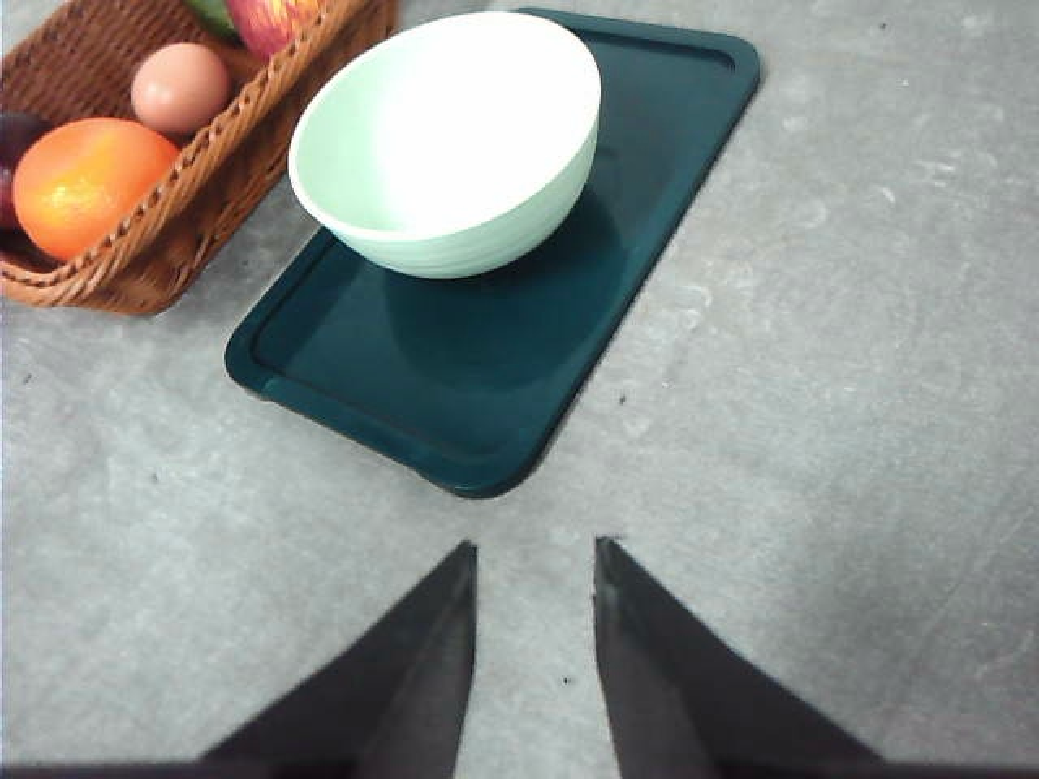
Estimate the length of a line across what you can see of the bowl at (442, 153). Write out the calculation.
Physical size ≈ 12.7 cm
Edges: (291, 144), (594, 144)
Size in the image = 594 − 291 = 303 px
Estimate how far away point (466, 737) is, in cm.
24.0
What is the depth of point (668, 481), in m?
0.270
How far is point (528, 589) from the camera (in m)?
0.260
